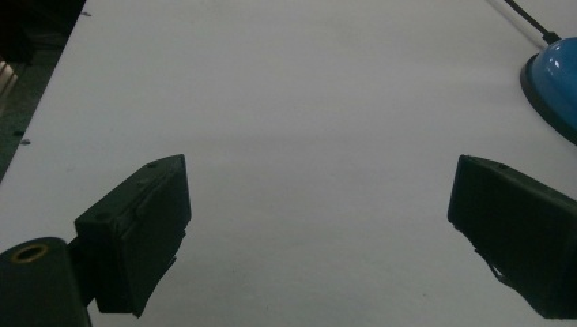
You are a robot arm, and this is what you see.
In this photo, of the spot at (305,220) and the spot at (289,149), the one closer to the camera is the spot at (305,220).
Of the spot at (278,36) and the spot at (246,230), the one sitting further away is the spot at (278,36).
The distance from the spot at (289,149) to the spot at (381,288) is three inches.
